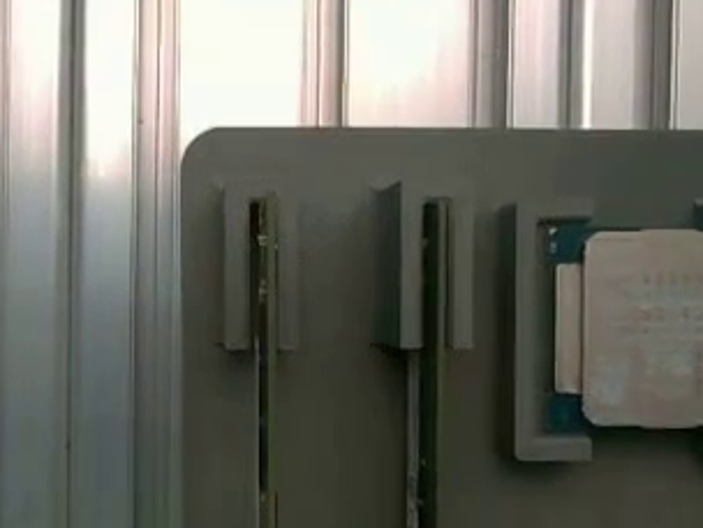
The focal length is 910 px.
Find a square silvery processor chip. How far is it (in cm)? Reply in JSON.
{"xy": [676, 299], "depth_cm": 19.8}
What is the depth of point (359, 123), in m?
0.217
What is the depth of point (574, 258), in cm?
19.9
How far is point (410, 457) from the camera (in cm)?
20.4
